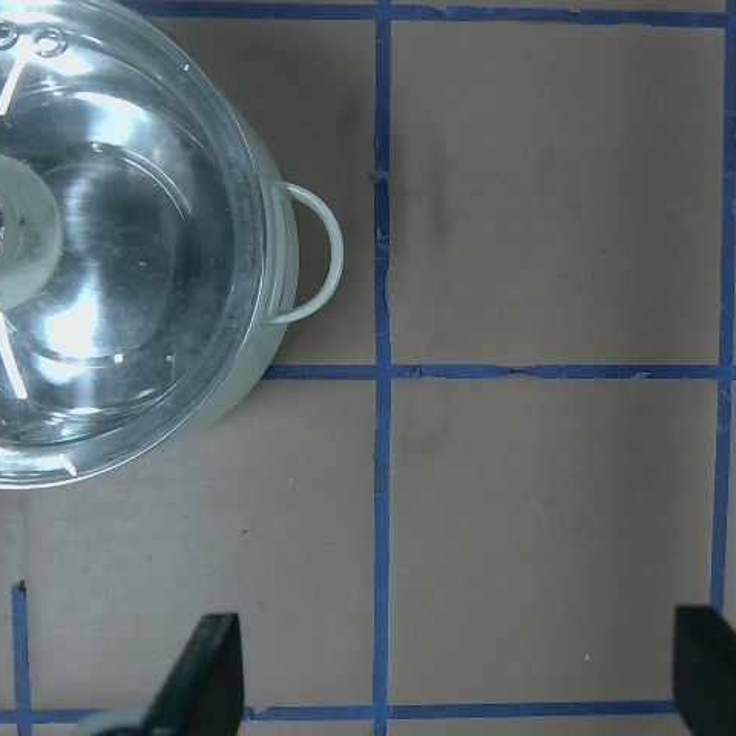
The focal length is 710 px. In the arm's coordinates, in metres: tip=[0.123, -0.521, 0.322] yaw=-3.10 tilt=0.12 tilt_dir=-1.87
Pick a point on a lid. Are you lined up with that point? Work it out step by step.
Lid: at (85, 215)
Going straight down, the gripper lands at: (401, 454)
Offset right in the image ≈ -0.185 m
Offset up in the image ≈ 0.151 m
Image right, in the arm's axes = (cos(yaw), sin(yaw)) = (cos(-3.10), sin(-3.10)) = (-0.999, -0.042)
Image up, in the arm's axes = (-sin(yaw), cos(yaw)) = (0.042, -0.999)
Move = offset right · image right + offset up · image up = -0.185 · (-0.999, -0.042) + 0.151 · (0.042, -0.999) = (0.191, -0.143) m
New position = tip + move = (0.123, -0.521) + (0.191, -0.143) = (0.314, -0.664) m
Length of the move = √(0.191² + (-0.143)²) = 0.239 m
Lined up (within 0.02 m)? 0.239 ≥ 0.02, so no
